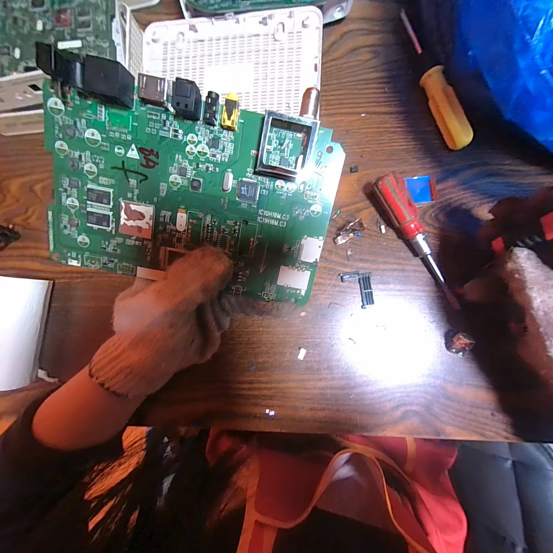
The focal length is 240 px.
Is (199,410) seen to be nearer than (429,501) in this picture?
Yes

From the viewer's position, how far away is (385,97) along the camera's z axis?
0.833ft

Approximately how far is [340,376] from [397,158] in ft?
0.747

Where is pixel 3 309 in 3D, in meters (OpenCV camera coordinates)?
(-0.259, 0.031, 0.226)

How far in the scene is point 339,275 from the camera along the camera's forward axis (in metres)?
0.239

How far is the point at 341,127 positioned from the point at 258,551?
36.8 cm

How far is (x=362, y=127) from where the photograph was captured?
253mm

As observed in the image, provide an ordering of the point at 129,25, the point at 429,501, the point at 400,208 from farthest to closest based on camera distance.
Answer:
the point at 429,501 > the point at 129,25 > the point at 400,208

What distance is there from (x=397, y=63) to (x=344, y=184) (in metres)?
0.141

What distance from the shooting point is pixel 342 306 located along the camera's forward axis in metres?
0.237

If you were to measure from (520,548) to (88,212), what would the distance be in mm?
695

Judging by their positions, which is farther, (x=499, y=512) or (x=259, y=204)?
(x=499, y=512)

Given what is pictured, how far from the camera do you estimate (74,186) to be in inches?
5.34

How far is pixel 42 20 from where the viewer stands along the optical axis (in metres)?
0.241

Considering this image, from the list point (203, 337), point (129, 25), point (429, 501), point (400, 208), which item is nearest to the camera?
point (203, 337)

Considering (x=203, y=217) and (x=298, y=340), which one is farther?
(x=298, y=340)

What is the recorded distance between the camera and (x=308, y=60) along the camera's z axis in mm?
222

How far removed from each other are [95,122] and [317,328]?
8.72 inches

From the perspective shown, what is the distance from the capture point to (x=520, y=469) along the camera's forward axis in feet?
1.241

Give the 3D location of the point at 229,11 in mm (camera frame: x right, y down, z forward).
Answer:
(-44, -249, 223)

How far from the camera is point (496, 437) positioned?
0.215m

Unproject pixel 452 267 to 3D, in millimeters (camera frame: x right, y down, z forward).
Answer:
(173, -9, 234)

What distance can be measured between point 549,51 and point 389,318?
217 millimetres
